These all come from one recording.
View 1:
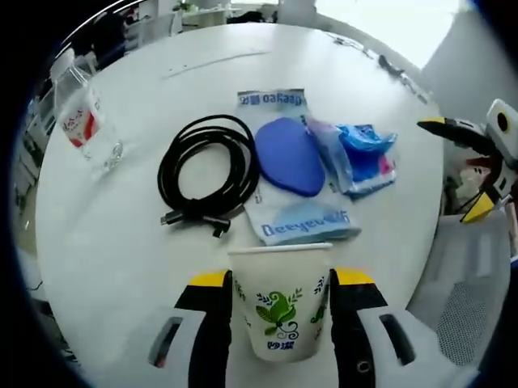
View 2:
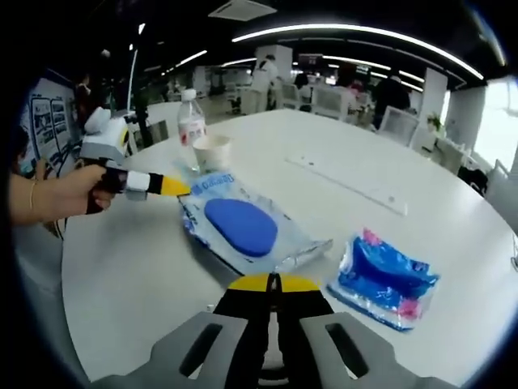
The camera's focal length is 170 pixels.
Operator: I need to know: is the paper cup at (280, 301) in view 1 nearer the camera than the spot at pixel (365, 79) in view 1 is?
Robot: Yes
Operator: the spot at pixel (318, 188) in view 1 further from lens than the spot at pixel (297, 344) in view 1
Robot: Yes
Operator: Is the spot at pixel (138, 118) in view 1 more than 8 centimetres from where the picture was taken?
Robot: Yes
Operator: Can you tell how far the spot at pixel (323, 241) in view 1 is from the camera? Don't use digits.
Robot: Sixteen centimetres
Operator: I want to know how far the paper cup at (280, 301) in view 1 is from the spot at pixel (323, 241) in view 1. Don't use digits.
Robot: Nine centimetres
